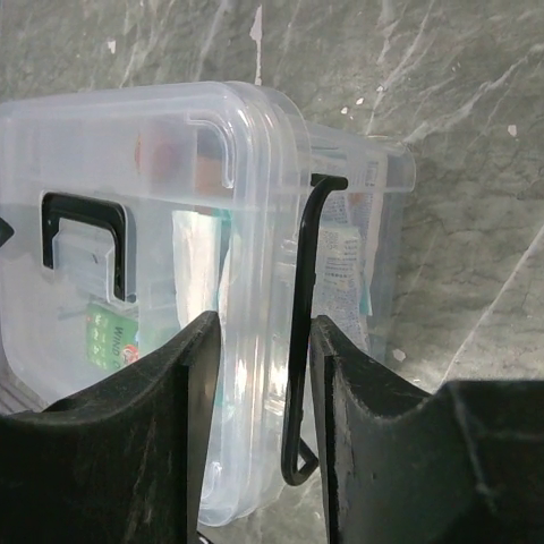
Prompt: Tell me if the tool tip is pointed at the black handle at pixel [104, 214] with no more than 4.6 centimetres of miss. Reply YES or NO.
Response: NO

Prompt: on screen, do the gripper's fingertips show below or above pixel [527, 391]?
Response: above

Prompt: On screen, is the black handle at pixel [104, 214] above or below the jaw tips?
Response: above

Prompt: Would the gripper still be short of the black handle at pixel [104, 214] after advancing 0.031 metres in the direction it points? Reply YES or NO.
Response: YES

